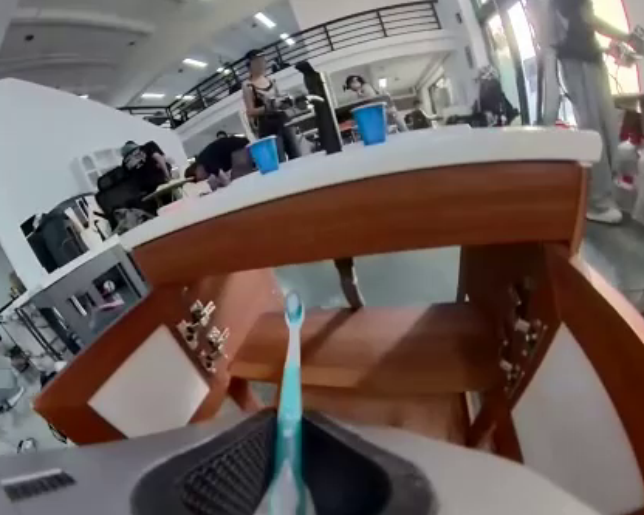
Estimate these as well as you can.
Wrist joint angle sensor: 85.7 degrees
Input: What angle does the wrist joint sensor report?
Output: 85.7 degrees
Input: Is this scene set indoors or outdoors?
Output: indoors
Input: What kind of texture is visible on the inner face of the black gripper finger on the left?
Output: a fine grid-like texture
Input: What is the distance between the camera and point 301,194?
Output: The depth is 21.3 cm.
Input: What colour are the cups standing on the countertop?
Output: blue
